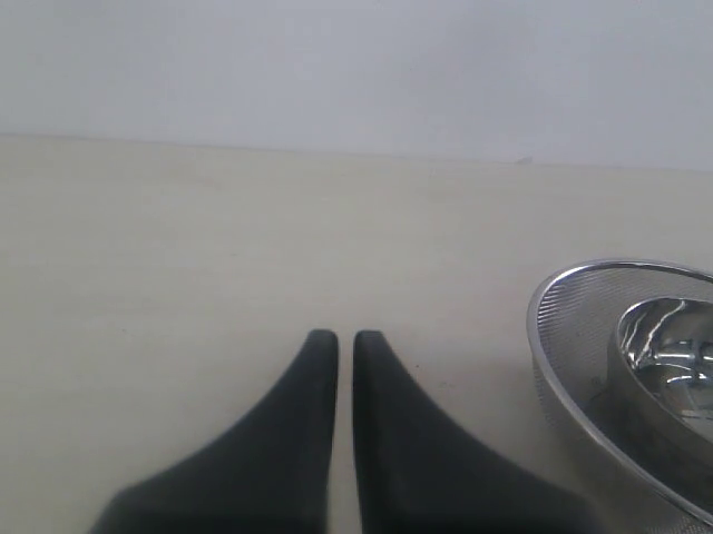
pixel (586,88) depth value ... 70.0 cm
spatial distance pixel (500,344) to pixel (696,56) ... 53.7 cm
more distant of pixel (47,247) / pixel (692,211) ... pixel (692,211)
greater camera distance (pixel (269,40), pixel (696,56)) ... pixel (696,56)
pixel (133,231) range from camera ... 48.0 cm
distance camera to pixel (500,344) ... 40.3 cm
